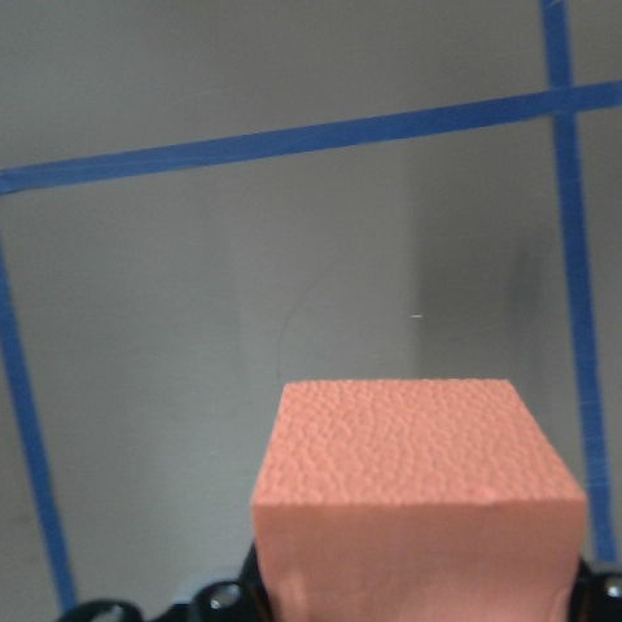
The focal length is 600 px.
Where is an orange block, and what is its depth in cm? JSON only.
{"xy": [414, 499], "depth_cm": 10.8}
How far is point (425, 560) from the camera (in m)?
0.109
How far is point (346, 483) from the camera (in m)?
0.113
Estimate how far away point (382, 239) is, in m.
0.248
